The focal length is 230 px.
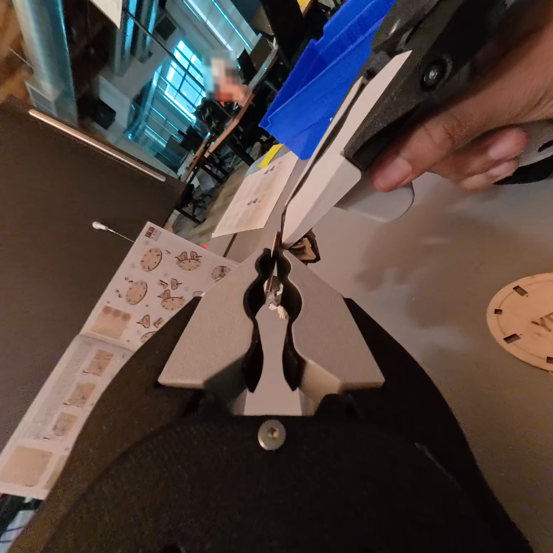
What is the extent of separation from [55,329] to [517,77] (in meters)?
0.478

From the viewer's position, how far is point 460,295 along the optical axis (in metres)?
0.155

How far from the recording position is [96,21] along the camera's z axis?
4.012 meters

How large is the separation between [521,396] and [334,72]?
339 mm

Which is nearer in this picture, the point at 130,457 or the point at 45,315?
the point at 130,457

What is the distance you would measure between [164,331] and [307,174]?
11.8 cm

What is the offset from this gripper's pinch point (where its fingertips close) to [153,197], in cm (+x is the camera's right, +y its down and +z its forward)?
(-20.4, -11.7, 23.3)

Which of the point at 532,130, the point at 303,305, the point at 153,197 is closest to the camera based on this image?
the point at 303,305

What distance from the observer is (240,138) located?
262.9 centimetres

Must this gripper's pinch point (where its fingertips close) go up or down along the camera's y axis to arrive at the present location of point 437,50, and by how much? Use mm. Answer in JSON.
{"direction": "up", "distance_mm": 59}

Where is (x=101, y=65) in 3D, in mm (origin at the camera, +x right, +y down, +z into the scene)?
(-3619, -4358, 4799)

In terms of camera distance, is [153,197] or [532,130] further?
[153,197]

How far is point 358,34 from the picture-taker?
38.8 centimetres

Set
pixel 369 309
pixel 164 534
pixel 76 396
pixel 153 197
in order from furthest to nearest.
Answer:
pixel 153 197, pixel 76 396, pixel 369 309, pixel 164 534

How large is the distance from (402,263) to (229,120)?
230.7cm

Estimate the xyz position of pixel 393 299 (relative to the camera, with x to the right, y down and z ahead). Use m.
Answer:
(0.095, 0.019, 0.188)

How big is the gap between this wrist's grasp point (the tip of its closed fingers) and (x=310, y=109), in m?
0.293

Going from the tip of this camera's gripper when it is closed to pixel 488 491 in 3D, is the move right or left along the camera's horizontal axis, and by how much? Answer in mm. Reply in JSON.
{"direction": "right", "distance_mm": 42}

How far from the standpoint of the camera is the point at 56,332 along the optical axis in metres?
0.318

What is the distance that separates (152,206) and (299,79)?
36.4 cm

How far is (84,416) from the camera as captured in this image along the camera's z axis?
0.959 feet

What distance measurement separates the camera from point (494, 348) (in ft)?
0.429

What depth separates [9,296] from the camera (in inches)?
12.30

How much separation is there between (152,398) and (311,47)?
1.982 feet

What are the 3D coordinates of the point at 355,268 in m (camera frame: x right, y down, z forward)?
(0.079, -0.008, 0.233)

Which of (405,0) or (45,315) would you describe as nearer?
(405,0)

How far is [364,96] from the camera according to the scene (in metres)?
0.109
